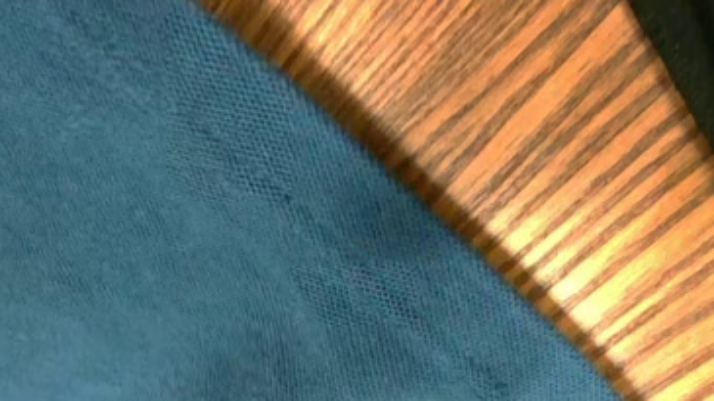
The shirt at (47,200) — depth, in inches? 5.2 in
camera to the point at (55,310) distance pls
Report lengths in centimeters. 14.6 cm
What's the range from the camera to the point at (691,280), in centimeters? 10.6 cm
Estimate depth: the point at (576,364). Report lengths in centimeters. 11.8 cm
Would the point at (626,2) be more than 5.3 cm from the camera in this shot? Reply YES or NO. YES
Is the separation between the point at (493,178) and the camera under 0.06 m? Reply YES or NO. NO
